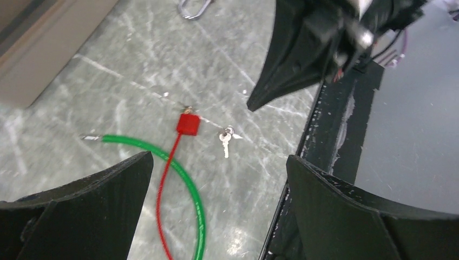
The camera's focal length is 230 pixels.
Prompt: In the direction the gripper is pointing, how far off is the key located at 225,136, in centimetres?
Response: 17.0 centimetres

